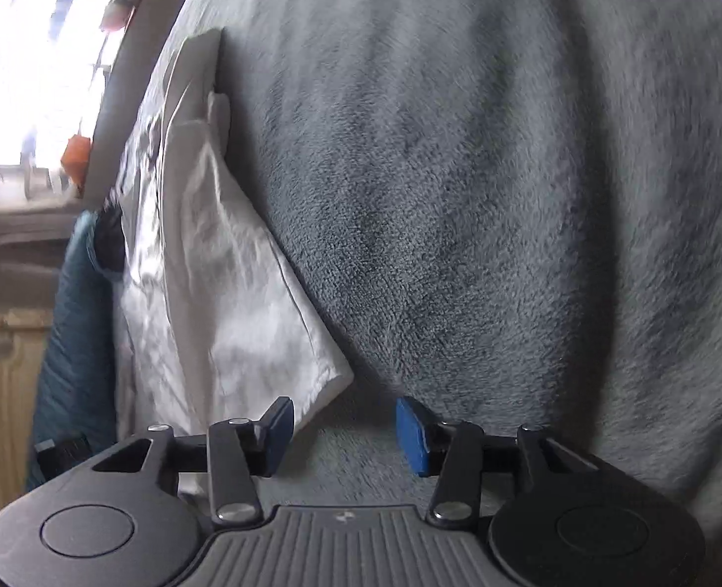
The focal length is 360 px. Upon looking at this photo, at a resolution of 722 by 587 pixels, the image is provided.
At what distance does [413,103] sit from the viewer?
0.14 m

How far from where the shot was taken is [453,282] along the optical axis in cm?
13.3

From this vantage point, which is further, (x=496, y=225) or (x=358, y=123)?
(x=358, y=123)

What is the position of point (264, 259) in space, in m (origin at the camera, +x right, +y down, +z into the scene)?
(-0.055, -0.020, 0.206)

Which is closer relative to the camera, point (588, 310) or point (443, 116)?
point (588, 310)

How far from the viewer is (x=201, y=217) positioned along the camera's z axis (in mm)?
254

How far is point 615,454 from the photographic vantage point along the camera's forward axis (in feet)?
0.29

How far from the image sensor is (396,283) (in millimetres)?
149

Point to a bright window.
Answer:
(18, 58)

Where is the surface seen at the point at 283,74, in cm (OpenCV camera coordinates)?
(-5.1, -15.1, 21.7)

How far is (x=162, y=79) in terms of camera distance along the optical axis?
642mm

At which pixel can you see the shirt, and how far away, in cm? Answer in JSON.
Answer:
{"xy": [230, 300], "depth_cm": 23.8}

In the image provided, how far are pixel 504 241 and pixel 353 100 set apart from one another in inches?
4.17

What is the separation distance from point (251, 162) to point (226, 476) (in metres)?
0.22

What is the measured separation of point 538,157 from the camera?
10.6 centimetres

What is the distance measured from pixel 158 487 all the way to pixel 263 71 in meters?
0.28

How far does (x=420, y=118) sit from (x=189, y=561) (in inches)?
6.21

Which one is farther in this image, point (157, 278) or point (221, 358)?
point (157, 278)

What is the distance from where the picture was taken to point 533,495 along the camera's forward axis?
5.6 centimetres
